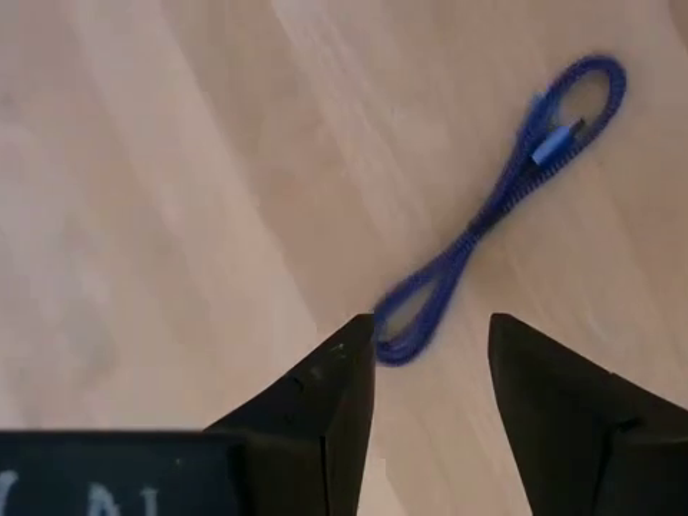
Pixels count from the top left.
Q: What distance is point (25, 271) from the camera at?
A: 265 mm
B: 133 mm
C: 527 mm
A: A
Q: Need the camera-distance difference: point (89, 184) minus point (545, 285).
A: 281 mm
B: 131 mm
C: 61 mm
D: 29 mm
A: C
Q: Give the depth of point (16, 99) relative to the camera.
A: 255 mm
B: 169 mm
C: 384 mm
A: A
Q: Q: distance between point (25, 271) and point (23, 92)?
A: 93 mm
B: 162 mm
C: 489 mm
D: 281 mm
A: A
